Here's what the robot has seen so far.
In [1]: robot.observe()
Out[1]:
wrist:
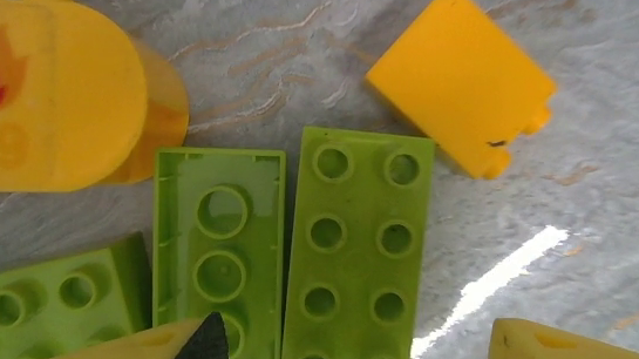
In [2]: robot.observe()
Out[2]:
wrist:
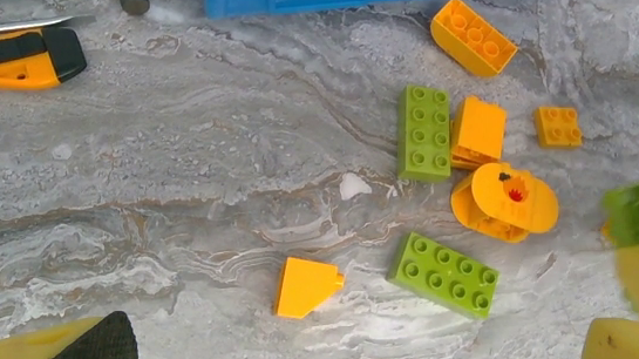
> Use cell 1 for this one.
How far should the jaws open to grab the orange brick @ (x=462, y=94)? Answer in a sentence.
My estimate is 3.8 cm.
